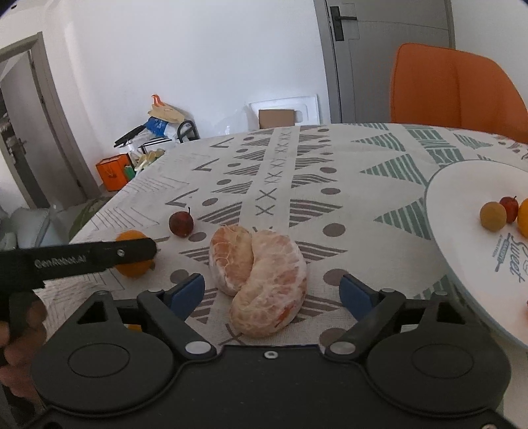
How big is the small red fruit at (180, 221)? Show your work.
Actual size ≈ 2.6 cm
Edge pixels: (177, 211), (185, 237)
Apparent size = √((185 − 177)² + (237 − 211)²) = 27 px
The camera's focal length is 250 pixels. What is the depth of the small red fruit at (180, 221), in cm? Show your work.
Distance from the camera = focal length × actual size ÷ apparent size = 250 × 2.6 ÷ 27 = 24.1 cm
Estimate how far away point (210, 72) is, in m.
1.45
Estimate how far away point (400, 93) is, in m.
0.47
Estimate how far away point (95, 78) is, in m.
1.55
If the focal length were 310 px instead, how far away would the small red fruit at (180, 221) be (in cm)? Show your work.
Distance from the camera = focal length × actual size ÷ apparent size = 310 × 2.6 ÷ 27 = 29.9 cm
